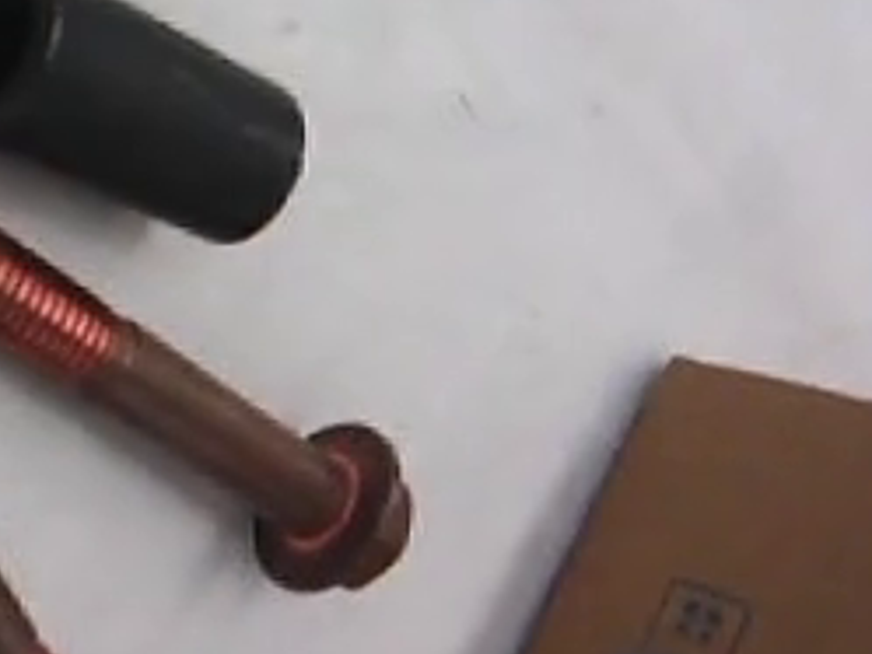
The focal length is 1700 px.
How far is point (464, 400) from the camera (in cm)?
21.7
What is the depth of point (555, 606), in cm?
23.6
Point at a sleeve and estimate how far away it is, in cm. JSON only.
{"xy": [113, 89], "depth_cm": 15.5}
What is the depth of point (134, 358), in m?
0.170
